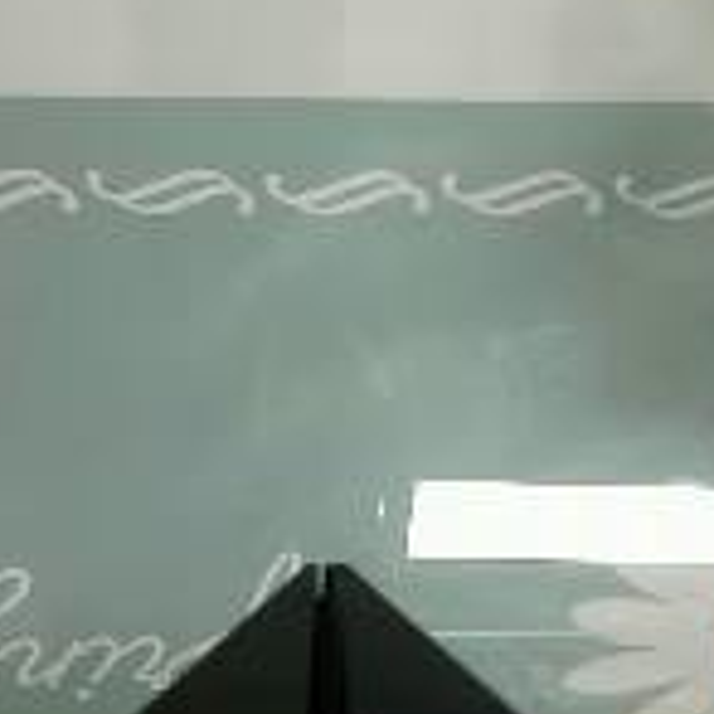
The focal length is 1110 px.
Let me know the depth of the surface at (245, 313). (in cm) 25.2 cm
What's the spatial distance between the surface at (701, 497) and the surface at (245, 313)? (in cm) 12.7 cm
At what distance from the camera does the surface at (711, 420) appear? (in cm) 27.7 cm
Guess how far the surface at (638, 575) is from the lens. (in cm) 29.7 cm
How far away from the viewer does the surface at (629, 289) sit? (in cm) 25.9 cm
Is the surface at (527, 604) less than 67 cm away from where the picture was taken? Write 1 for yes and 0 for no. 1
